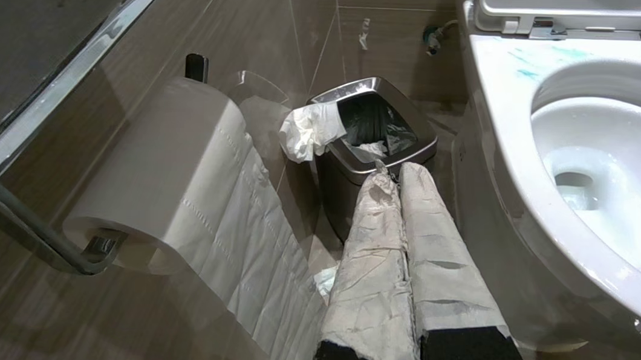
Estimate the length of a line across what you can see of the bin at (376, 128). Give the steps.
True size ~ 22.2 cm
Edge pixels: (318, 177), (411, 101)
Apparent size = sqrt((411 - 318)**2 + (177 - 101)**2) = 120 px
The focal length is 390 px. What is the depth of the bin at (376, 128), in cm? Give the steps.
Distance = focal length * true size / apparent size = 390 * 22.2 / 120 = 72.2 cm
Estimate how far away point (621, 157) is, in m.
0.640
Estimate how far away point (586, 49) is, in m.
0.589
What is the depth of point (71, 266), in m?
0.165
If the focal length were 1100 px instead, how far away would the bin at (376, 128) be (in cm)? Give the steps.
Distance = focal length * true size / apparent size = 1100 * 22.2 / 120 = 203.5 cm
